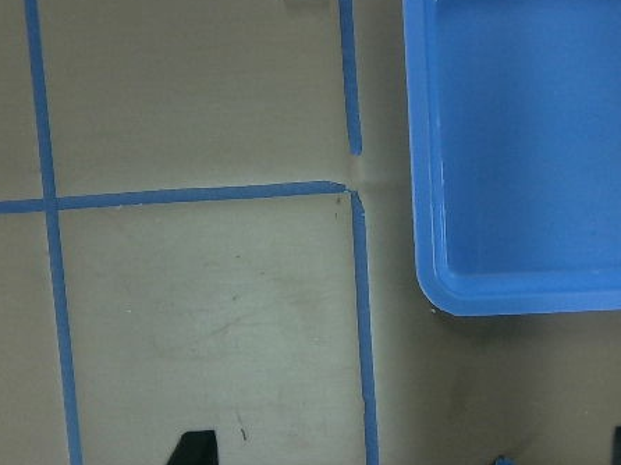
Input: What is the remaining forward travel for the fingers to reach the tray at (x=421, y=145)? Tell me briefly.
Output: 12.3 inches.
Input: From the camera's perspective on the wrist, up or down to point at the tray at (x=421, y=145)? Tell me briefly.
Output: Looks like up.
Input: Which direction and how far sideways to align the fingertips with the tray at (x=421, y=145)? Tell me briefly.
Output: 1.0 inches to the right.
